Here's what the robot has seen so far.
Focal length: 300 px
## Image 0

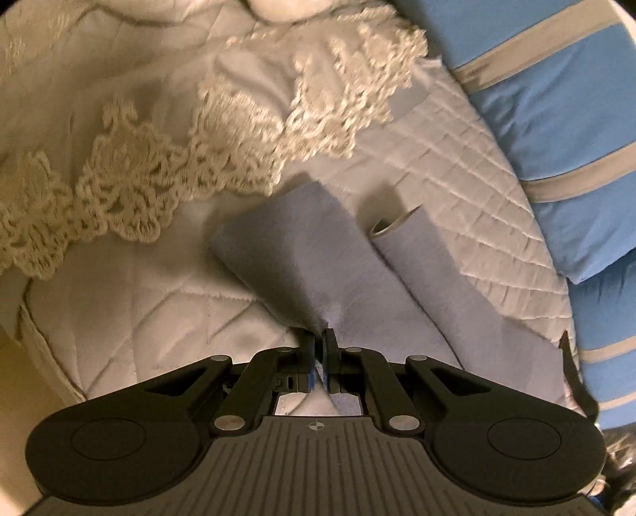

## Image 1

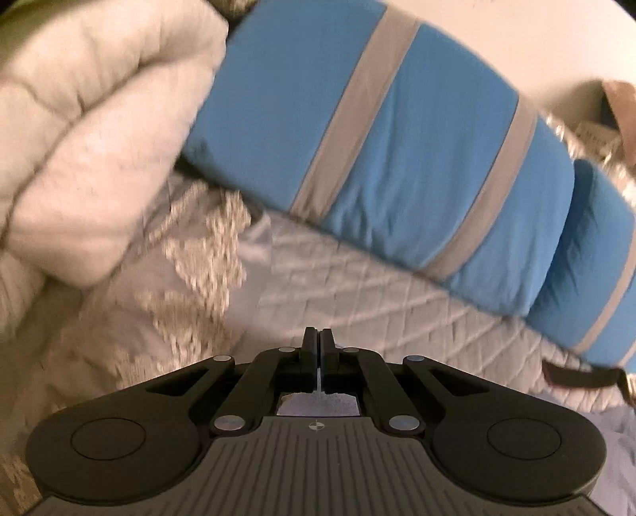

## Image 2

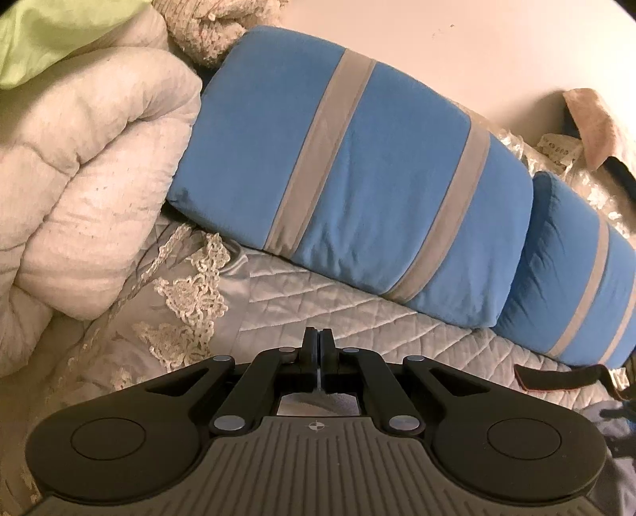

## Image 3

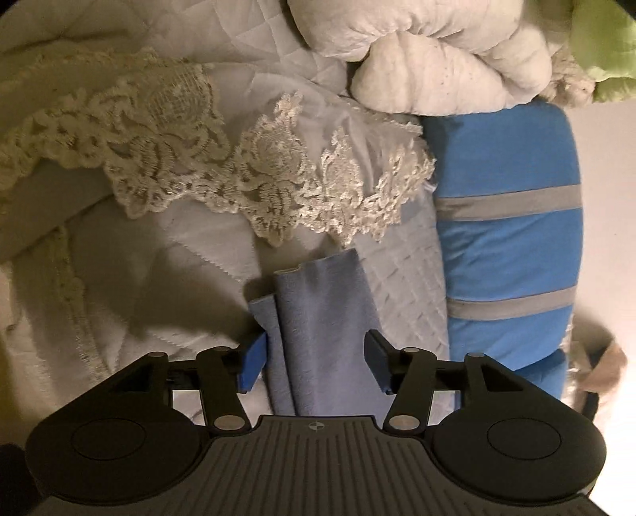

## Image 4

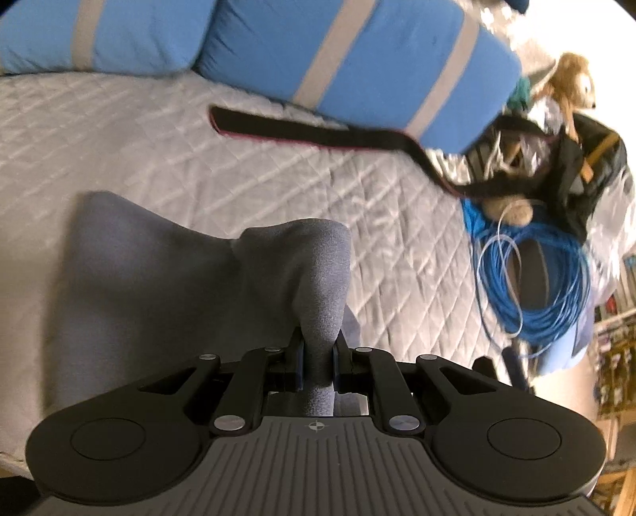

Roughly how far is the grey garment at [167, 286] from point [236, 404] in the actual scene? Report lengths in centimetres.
~23.3 cm
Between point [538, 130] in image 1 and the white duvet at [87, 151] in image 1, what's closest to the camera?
The white duvet at [87, 151] in image 1
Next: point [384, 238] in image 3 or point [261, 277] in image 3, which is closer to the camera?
Point [261, 277] in image 3
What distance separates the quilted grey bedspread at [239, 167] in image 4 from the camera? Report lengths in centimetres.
~38.3 cm
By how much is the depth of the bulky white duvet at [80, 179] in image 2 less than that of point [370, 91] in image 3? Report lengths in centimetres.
9.6 cm
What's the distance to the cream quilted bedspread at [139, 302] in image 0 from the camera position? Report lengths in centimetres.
~15.4 cm
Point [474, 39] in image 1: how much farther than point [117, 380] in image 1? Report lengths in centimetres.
~32.5 cm
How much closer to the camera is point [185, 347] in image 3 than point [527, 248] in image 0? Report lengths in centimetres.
23.3 cm
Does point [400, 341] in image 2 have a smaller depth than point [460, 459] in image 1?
No
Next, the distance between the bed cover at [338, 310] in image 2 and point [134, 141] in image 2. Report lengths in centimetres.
~35.5 cm
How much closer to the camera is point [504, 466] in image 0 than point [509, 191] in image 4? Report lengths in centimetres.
52.4 cm
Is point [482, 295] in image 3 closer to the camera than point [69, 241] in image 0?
No
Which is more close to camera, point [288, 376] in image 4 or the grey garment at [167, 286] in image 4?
Point [288, 376] in image 4
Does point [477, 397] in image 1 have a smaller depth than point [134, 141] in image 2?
Yes
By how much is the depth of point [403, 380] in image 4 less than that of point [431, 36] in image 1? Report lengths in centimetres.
20.6 cm
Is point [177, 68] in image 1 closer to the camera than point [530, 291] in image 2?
Yes
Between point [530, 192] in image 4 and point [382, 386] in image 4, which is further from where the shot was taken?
Point [530, 192] in image 4
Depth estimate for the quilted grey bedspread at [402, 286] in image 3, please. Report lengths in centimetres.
~37.4 cm
